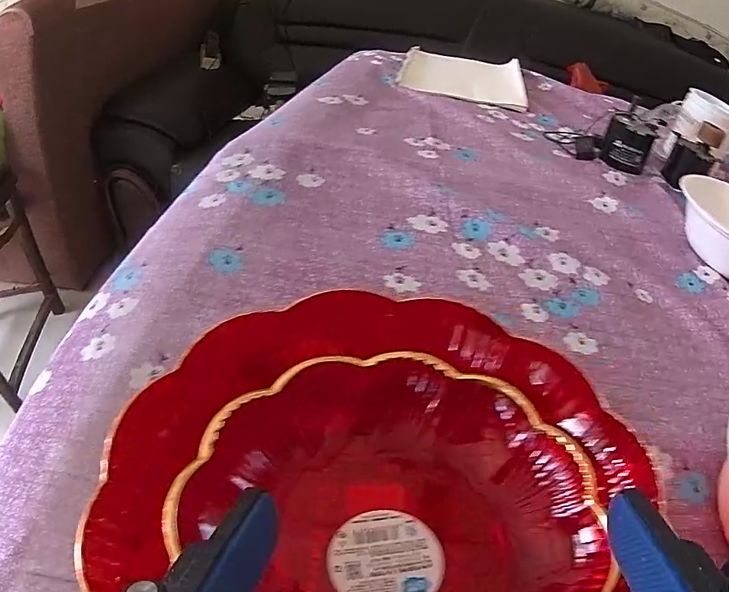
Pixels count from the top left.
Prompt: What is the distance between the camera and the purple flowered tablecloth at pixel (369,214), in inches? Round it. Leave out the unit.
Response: 13

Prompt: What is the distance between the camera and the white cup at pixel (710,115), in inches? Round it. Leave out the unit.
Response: 18

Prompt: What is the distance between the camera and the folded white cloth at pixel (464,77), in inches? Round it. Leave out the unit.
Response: 25

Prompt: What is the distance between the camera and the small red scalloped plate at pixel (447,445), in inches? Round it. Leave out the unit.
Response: 8

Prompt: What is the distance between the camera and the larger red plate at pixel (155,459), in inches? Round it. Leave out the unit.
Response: 6

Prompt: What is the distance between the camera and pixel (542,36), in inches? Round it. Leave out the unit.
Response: 51

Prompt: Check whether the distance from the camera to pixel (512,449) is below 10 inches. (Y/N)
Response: Y

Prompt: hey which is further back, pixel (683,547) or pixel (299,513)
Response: pixel (299,513)

